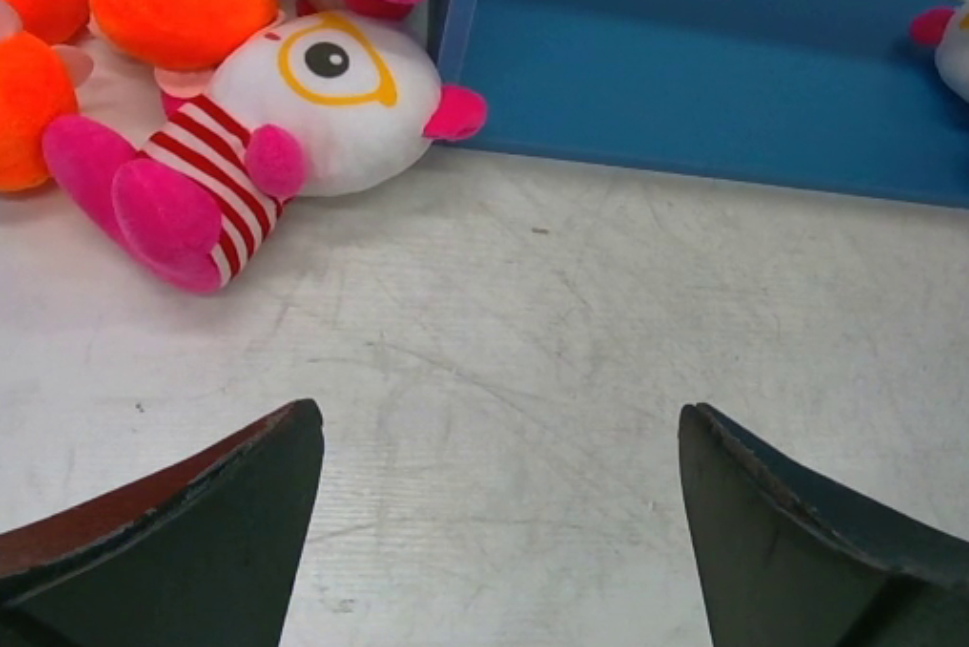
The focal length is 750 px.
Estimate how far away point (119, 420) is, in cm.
35.2
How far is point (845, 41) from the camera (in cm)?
55.5
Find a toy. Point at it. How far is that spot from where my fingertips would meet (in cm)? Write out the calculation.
Where the fingertips would meet: at (503, 417), depth ≈ 14.9 cm
Toy: at (330, 102), depth ≈ 34.3 cm
Ahead = object depth − fingertip depth = 34.3 − 14.9 = 19.4 cm
Right of the fingertips ≈ -8.6 cm
Down from the fingertips ≈ -12.2 cm
Total distance = √(ahead² + right² + down²) = √(19.4² + (-8.6)² + (-12.2)²) = 24.5 cm
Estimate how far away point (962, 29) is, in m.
0.519
